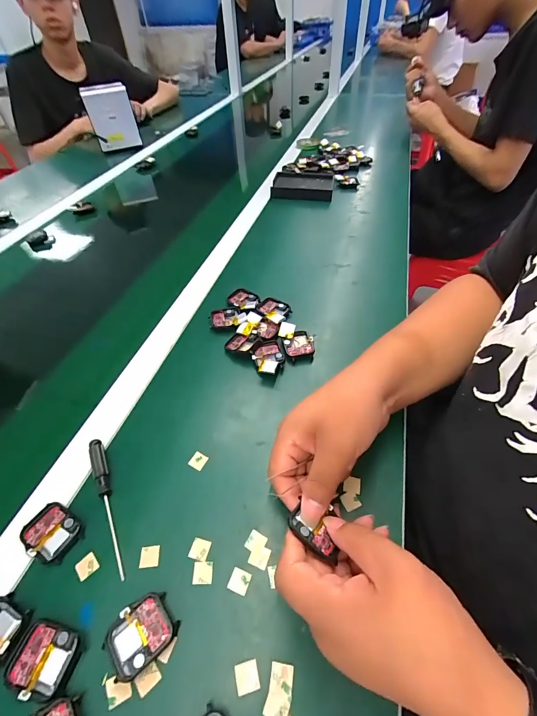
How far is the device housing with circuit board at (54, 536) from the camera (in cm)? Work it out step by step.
Opposite edges: (72, 512), (29, 555)
Physical size across the view ≈ 5.3 cm
Size in the image = √((72 - 29)² + (555 - 512)²) = 61 px
Focal length ≈ 320 px
Depth = focal length · physical size / size in the image = 320 · 5.3 / 61 = 27.8 cm
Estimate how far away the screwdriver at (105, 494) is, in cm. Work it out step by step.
Opposite edges: (94, 439), (122, 582)
Physical size across the view ≈ 13.3 cm
Size in the image = √((122 - 94)² + (582 - 439)²) = 146 px
Depth = focal length · physical size / size in the image = 320 · 13.3 / 146 = 29.2 cm
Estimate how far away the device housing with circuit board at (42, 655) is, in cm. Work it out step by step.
Opposite edges: (61, 624), (22, 701)
Physical size across the view ≈ 6.1 cm
Size in the image = √((61 - 22)² + (701 - 624)²) = 86 px
Depth = focal length · physical size / size in the image = 320 · 6.1 / 86 = 22.7 cm
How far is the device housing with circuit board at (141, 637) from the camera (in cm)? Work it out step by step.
Opposite edges: (164, 594), (119, 680)
Physical size across the view ≈ 7.1 cm
Size in the image = √((164 - 119)² + (680 - 594)²) = 97 px
Depth = focal length · physical size / size in the image = 320 · 7.1 / 97 = 23.4 cm
